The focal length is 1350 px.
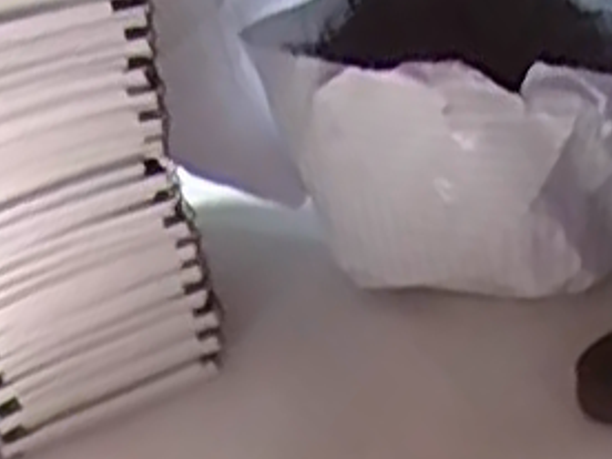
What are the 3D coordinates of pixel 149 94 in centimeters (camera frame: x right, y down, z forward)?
(-5.3, -4.6, 47.1)

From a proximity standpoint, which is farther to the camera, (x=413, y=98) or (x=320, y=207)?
(x=320, y=207)

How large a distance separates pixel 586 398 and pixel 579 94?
0.367 feet

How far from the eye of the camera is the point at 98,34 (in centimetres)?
45.2

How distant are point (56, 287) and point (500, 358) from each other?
0.563 ft

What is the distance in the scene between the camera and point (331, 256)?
0.558m

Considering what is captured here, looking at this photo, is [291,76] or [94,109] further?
[291,76]

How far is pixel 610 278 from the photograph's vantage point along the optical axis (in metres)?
0.546

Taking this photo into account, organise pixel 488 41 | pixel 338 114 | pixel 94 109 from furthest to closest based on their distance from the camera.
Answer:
pixel 488 41
pixel 338 114
pixel 94 109

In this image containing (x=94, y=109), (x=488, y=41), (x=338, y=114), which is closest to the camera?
(x=94, y=109)

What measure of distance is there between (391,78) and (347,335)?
0.109 m

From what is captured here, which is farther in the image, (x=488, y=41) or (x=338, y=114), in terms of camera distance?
(x=488, y=41)

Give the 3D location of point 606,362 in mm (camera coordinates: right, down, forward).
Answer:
(109, 49, 485)

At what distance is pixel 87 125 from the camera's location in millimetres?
472

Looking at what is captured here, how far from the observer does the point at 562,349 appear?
0.529 m

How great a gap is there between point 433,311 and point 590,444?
9.2cm

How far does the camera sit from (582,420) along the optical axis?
0.495 m

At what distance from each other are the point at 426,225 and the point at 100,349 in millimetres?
134

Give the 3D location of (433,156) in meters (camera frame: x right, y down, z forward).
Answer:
(0.049, -0.028, 0.514)

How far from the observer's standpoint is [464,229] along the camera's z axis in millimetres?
528

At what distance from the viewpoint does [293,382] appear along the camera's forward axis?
1.750ft

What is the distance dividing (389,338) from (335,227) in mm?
50

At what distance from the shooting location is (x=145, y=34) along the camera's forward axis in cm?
45.6
